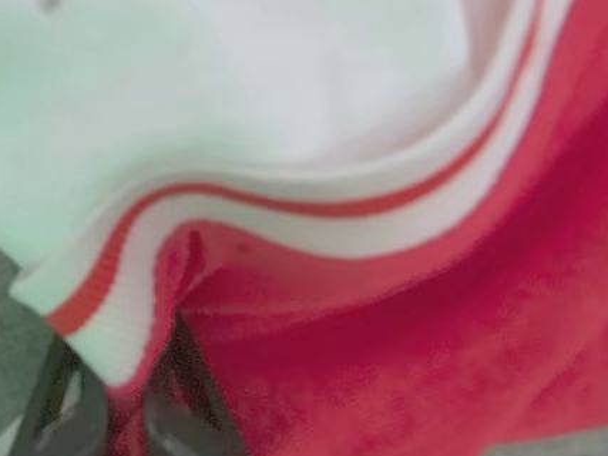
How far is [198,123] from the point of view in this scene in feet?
0.303

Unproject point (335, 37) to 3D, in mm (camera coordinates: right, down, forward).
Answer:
(4, -26, 98)

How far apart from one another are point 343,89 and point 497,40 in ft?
0.082

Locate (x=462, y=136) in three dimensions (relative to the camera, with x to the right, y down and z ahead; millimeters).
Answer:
(22, -13, 108)

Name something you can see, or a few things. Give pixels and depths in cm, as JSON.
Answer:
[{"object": "garment", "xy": [500, 224], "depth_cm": 11.7}]

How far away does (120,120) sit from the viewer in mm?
89

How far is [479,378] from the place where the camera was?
0.113 m

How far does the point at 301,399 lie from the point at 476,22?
0.059 meters

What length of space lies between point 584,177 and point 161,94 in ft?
0.225

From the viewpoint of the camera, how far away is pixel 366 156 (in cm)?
10.2

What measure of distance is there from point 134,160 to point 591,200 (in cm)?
7.1

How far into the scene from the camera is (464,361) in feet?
0.366

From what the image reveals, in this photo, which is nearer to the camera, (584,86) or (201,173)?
(201,173)

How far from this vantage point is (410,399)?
11.0cm

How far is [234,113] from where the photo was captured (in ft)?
0.308

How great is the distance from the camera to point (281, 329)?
0.105 meters
